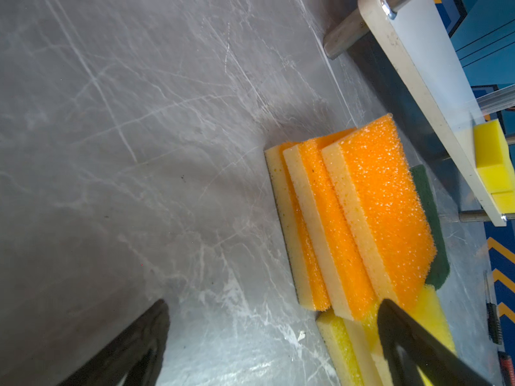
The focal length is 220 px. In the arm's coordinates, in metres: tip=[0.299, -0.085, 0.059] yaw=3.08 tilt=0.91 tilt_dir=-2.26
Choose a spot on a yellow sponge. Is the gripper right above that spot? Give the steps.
Yellow sponge: pixel (493, 162)
Where the gripper would land: (223, 294)
Error right in the picture: about 0.375 m
Error up in the picture: about 0.132 m
Picture right, in the arm's axes = (cos(yaw), sin(yaw)) = (cos(3.08), sin(3.08)) = (-0.998, 0.062)
Picture up, in the arm's axes = (-sin(yaw), cos(yaw)) = (-0.062, -0.998)
Move = error right * picture right + error up * picture up = 0.375 * (-0.998, 0.062) + 0.132 * (-0.062, -0.998) = (-0.382, -0.108) m
Goal = tip + move = (0.299, -0.085) + (-0.382, -0.108) = (-0.083, -0.193) m
Distance to move = sqrt((-0.382)^2 + (-0.108)^2) = 0.397 m
Lined up (within 0.02 m)? 0.397 >= 0.02, so no
